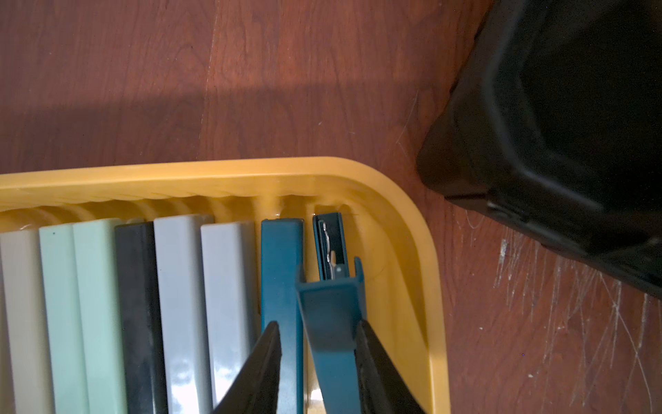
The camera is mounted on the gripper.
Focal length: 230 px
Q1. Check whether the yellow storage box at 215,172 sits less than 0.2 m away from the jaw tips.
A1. yes

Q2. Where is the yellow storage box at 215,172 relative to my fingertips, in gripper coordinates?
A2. left by 0.052 m / up by 0.050 m / forward by 0.044 m

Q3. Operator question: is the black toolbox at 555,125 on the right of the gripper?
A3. yes

